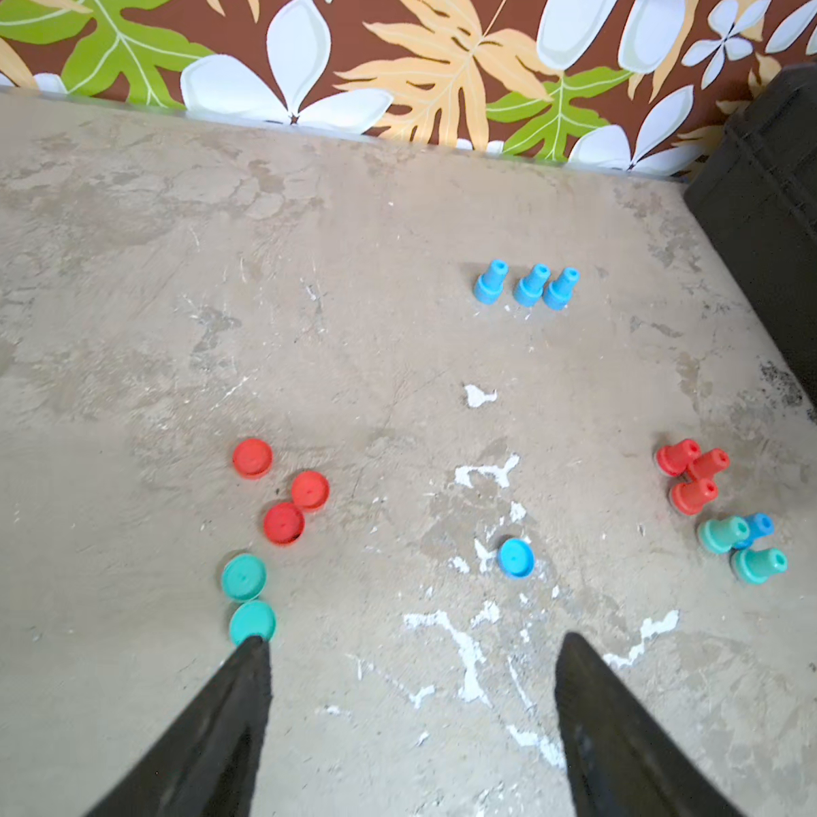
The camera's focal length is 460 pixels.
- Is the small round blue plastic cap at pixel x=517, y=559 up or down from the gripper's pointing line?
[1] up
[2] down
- 2
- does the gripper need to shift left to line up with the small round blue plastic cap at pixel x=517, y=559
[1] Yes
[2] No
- 2
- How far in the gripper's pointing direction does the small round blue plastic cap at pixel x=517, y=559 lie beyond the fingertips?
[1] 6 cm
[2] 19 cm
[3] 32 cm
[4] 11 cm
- 2
